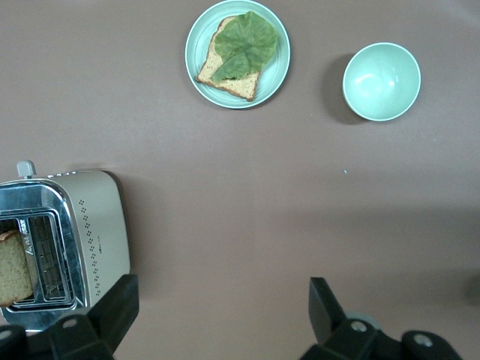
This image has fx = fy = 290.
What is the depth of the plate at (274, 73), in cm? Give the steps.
Actual size ≈ 19.8 cm
Edge pixels: (185, 54), (289, 54)
Apparent size = 289 − 185 = 104 px
Depth = focal length × actual size ÷ apparent size = 290 × 19.8 ÷ 104 = 55.2 cm
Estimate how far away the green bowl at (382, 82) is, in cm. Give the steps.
Actual size ≈ 13.6 cm
Edge pixels: (381, 43), (381, 121)
Apparent size = 121 − 43 = 78 px
Depth = focal length × actual size ÷ apparent size = 290 × 13.6 ÷ 78 = 50.6 cm
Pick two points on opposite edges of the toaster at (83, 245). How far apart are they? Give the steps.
Actual size ≈ 18.1 cm
Edge pixels: (24, 246), (127, 245)
Apparent size = √((127 − 24)² + (246 − 245)²) = 103 px
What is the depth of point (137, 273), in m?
0.64
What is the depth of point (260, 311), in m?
0.63
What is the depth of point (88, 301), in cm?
46.8
